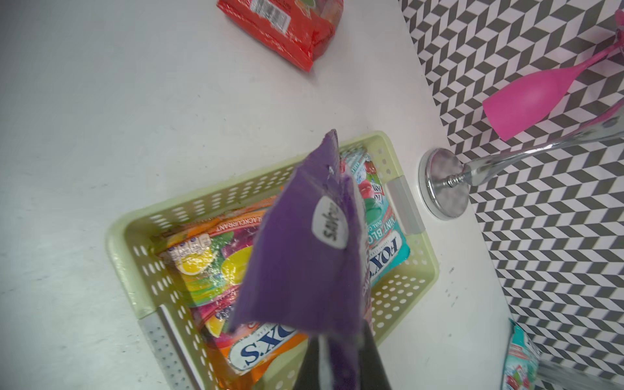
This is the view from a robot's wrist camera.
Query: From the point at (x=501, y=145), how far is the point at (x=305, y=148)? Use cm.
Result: 40 centimeters
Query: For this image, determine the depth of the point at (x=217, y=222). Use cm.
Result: 22 centimeters
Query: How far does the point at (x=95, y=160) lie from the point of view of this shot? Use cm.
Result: 21 centimeters
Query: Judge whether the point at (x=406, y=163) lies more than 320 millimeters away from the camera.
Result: yes
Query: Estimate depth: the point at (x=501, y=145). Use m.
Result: 0.44 meters
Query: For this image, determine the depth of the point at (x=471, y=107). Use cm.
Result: 46 centimeters
